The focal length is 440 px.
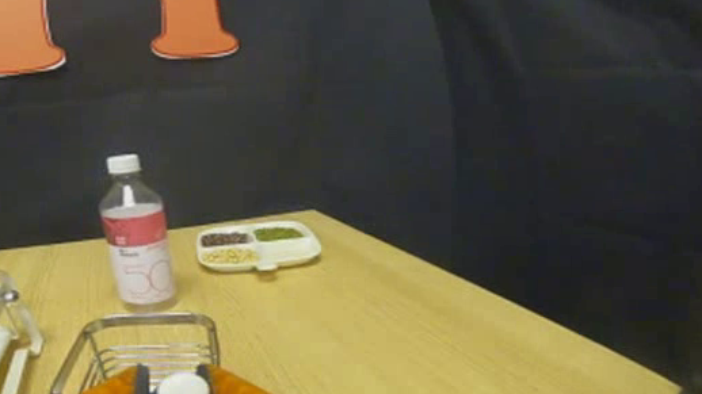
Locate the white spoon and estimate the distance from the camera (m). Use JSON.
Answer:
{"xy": [182, 390], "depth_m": 0.107}

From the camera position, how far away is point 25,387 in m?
0.240

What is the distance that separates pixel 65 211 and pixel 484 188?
2.564ft

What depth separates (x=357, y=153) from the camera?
83.7 cm

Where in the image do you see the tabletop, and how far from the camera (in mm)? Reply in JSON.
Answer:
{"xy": [434, 363], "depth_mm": 352}

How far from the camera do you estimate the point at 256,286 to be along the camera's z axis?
477 mm

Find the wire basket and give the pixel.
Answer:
(136, 349)

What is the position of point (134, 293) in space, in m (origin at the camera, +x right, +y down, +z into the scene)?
(-0.206, 0.110, 0.385)

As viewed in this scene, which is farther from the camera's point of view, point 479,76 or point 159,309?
point 479,76

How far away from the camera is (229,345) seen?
1.155 feet

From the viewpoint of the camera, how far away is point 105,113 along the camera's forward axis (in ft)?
1.975

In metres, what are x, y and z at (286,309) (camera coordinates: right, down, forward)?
(-0.060, 0.128, 0.430)

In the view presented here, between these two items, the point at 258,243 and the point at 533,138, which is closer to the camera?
the point at 258,243

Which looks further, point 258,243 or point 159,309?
point 258,243

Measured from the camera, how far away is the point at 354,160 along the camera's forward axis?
2.751 feet

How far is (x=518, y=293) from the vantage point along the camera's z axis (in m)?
0.868

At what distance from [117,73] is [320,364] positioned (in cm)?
57.0

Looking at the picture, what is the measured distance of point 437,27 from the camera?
870mm

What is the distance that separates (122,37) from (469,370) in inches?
27.02

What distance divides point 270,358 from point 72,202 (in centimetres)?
48.0
